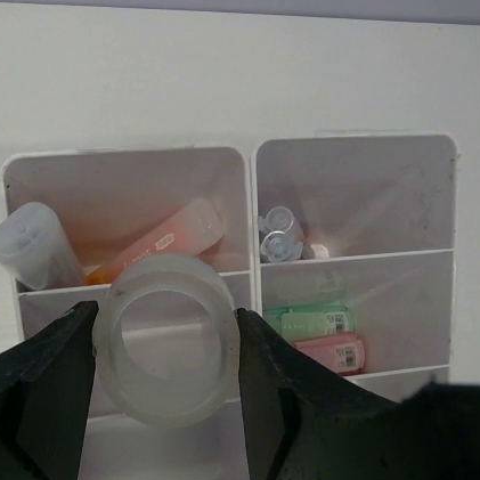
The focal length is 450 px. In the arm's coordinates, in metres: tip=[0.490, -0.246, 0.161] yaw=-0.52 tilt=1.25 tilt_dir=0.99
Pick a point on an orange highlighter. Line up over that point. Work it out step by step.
Orange highlighter: pixel (193, 229)
Going straight down, the gripper lands at: (139, 372)
Error right in the image: about 0.018 m
Error up in the image: about 0.057 m
Image right, in the arm's axes = (cos(yaw), sin(yaw)) = (cos(-0.52), sin(-0.52)) = (0.868, -0.497)
Image up, in the arm's axes = (-sin(yaw), cos(yaw)) = (0.497, 0.868)
Move = error right * image right + error up * image up = 0.018 * (0.868, -0.497) + 0.057 * (0.497, 0.868) = (0.044, 0.041) m
Target = tip + move = (0.490, -0.246) + (0.044, 0.041) = (0.534, -0.205) m
Distance to move = sqrt(0.044^2 + 0.041^2) = 0.060 m
Lined up to begin with (within 0.02 m)? 0.060 >= 0.02, so no
